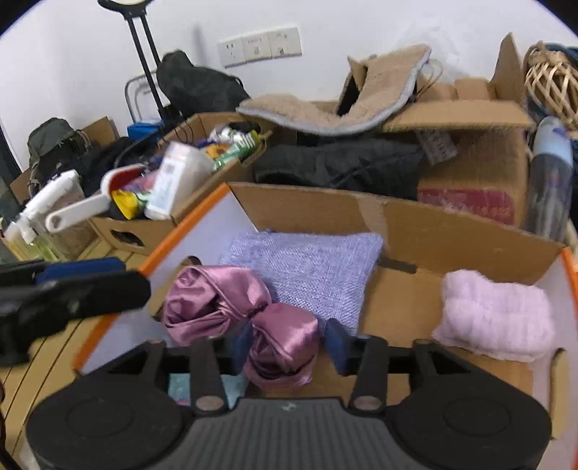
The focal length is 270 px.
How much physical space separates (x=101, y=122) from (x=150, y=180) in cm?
110.6

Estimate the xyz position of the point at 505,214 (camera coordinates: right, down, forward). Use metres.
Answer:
(0.276, -0.060, 0.259)

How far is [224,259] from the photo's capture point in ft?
0.780

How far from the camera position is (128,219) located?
0.283 m

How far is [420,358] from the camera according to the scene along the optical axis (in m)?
0.076

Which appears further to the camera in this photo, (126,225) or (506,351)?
(126,225)

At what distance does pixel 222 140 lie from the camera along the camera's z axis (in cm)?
41.7

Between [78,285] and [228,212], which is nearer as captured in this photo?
[78,285]

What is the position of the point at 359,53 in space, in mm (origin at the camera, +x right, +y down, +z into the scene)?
(174, -517, 504)

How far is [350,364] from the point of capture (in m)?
0.091

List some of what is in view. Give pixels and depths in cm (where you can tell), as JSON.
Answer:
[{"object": "lavender towel", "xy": [307, 268], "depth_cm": 21.0}, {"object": "satin cloth", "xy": [246, 314]}]

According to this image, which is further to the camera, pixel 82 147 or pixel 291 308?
pixel 82 147

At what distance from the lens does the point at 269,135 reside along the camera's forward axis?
0.355 metres

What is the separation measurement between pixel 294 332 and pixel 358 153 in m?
0.174

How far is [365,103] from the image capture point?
0.283 metres

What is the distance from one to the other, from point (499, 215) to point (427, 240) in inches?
6.78

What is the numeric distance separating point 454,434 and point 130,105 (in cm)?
125.2

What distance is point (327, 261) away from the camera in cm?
21.0
